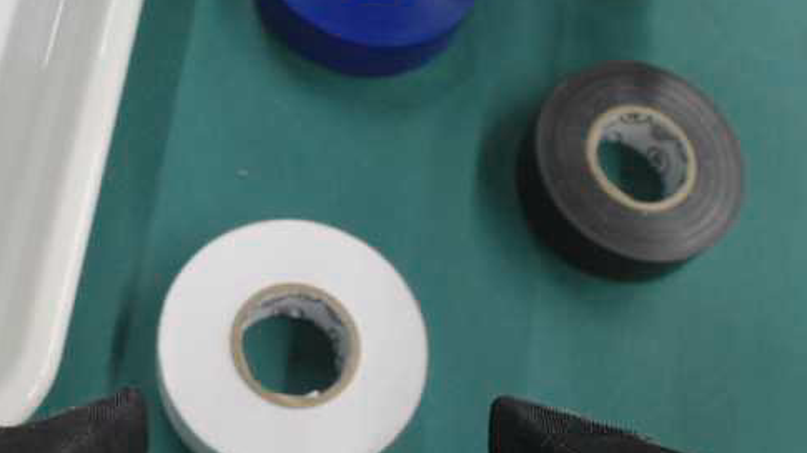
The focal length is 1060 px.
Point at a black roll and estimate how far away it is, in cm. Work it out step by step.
Position in the image: (611, 233)
Edge pixels: (543, 107), (718, 239)
Size in pixels = sqrt((718 - 543)**2 + (239 - 107)**2) = 219 px
Real size ~ 6.7 cm
Distance = focal length * real size / size in pixels = 1060 * 6.7 / 219 = 32.4 cm
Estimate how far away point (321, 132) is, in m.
0.332
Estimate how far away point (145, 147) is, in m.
0.319
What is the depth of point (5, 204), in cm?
30.5
